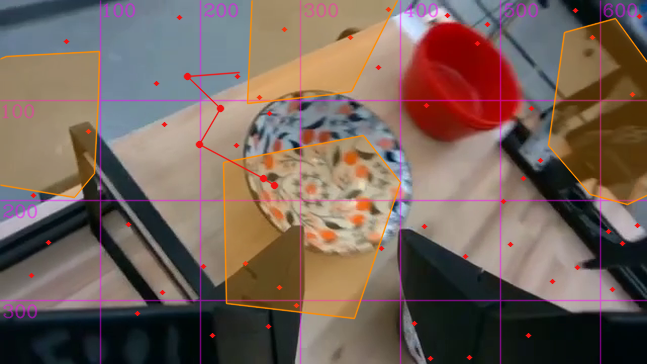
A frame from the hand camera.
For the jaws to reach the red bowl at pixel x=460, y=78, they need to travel 14.2cm right, 4.3cm up and 29.5cm forward.
